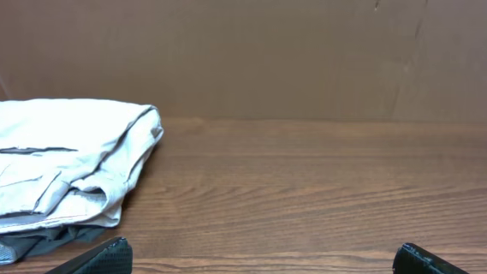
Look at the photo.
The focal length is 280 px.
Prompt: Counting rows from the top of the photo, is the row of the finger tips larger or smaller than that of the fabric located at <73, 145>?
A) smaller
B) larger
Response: B) larger

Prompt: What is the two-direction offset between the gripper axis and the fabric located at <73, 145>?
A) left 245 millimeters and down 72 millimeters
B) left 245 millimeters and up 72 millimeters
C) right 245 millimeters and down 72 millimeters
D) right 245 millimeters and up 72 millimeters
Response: A) left 245 millimeters and down 72 millimeters

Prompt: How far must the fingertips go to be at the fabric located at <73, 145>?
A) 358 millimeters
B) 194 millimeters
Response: A) 358 millimeters

